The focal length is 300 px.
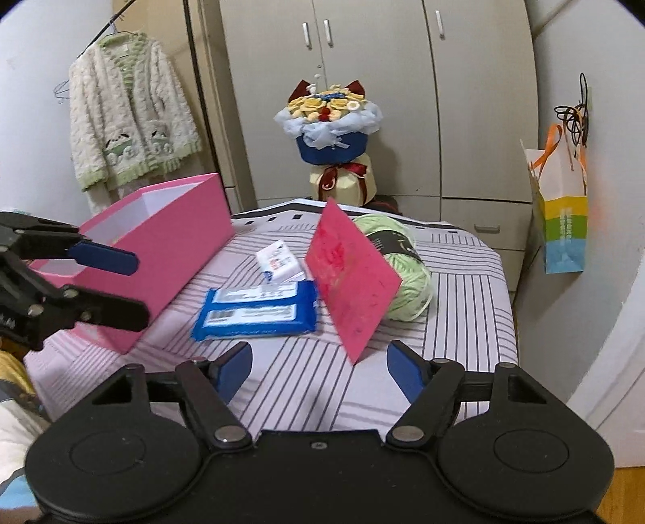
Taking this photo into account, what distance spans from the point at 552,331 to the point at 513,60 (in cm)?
82.6

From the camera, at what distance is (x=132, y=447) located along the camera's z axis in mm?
44

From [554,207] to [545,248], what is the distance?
11.3 cm

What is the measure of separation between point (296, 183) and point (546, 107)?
939 mm

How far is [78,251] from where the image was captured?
166 millimetres

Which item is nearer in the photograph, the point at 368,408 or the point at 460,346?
the point at 368,408

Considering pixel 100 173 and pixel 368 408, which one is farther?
pixel 100 173

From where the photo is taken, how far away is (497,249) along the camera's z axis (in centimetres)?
97.2

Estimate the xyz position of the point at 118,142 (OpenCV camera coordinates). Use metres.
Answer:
(-0.741, -0.510, 0.845)

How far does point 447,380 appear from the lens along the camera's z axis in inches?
3.17

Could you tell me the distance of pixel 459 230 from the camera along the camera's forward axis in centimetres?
45.0

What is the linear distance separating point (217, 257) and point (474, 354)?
366 mm

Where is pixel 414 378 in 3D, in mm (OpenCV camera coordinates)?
(35, 36, 102)

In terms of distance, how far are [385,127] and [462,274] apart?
72.9cm

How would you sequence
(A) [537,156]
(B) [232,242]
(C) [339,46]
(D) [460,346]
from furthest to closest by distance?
(C) [339,46] > (A) [537,156] > (B) [232,242] > (D) [460,346]

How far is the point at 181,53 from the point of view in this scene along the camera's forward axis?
0.938 meters

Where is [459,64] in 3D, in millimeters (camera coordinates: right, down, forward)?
(431, -661, 668)

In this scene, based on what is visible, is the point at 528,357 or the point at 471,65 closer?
the point at 471,65

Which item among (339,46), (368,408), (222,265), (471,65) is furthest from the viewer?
(339,46)

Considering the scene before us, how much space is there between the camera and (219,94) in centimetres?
106.3

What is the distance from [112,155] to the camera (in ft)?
2.788

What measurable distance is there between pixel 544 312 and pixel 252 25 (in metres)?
1.356

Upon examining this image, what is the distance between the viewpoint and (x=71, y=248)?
0.533ft
